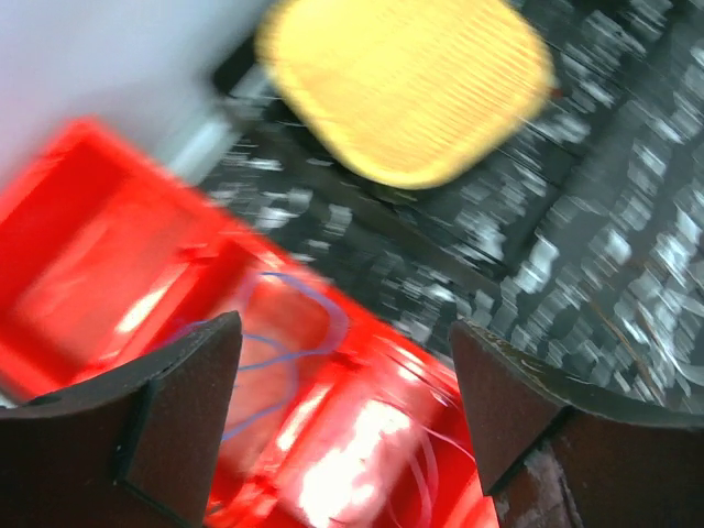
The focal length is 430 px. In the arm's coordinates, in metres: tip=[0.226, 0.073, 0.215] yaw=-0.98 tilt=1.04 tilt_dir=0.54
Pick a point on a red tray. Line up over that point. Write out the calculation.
Red tray: pixel (121, 257)
Going straight down, the gripper lands at: (324, 334)
Error right in the picture: about -0.164 m
Error up in the picture: about 0.057 m
Picture right, in the arm's axes = (cos(yaw), sin(yaw)) = (cos(-0.98), sin(-0.98)) = (0.557, -0.830)
Picture up, in the arm's axes = (-sin(yaw), cos(yaw)) = (0.830, 0.557)
Move = error right * picture right + error up * picture up = -0.164 * (0.557, -0.830) + 0.057 * (0.830, 0.557) = (-0.044, 0.168) m
Goal = tip + move = (0.226, 0.073) + (-0.044, 0.168) = (0.182, 0.241) m
Distance to move = sqrt((-0.044)^2 + 0.168^2) = 0.174 m
Already lined up (within 0.02 m)? 0.174 >= 0.02, so no
